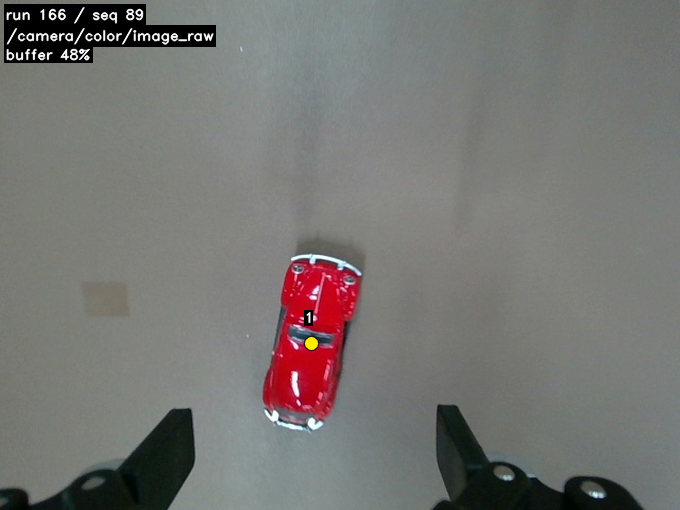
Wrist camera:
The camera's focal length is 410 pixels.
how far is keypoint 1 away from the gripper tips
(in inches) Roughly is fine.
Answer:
3 inches in a straight line.
